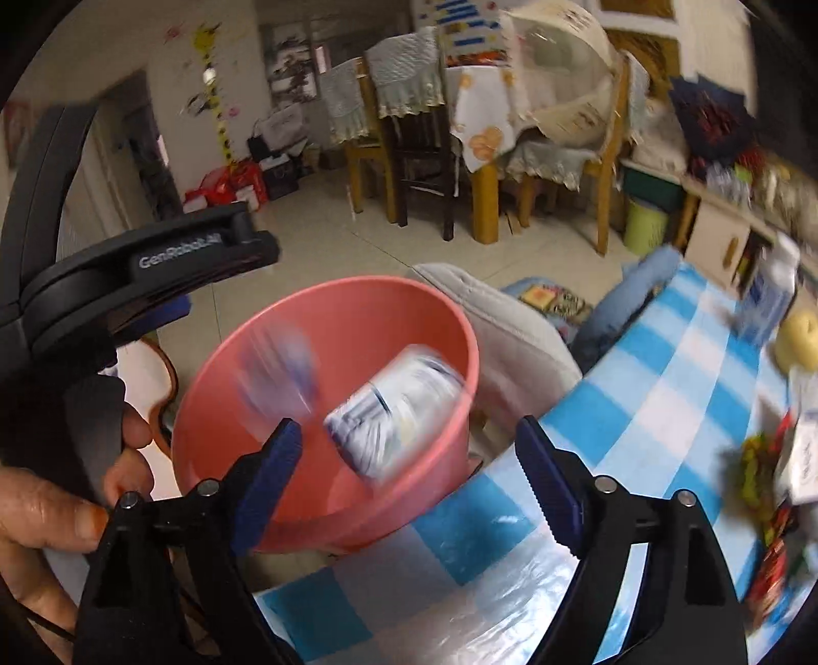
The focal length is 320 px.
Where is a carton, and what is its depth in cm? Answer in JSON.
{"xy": [396, 414], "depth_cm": 15.3}
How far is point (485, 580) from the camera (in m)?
0.131
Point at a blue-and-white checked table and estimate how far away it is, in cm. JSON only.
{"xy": [633, 408], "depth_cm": 19.3}
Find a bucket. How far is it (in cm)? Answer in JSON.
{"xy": [439, 444], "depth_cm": 13.3}
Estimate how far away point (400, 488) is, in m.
0.122
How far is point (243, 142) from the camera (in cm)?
223.2
